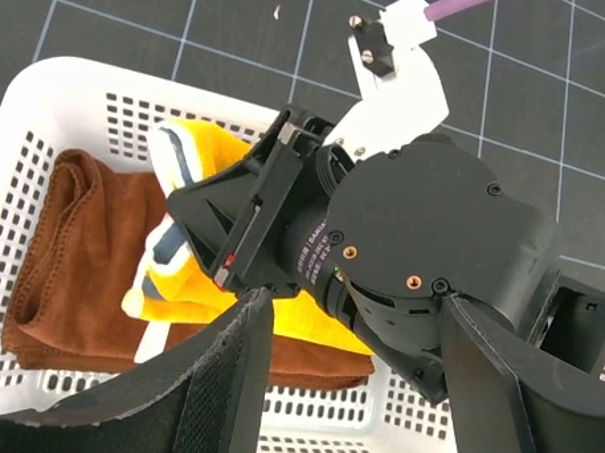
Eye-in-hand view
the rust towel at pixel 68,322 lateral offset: left by 205 mm
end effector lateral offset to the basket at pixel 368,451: right by 4 mm
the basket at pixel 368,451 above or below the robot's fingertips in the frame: below
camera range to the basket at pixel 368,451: 423 mm
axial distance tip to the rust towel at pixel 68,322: 107 mm
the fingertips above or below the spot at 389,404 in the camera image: above
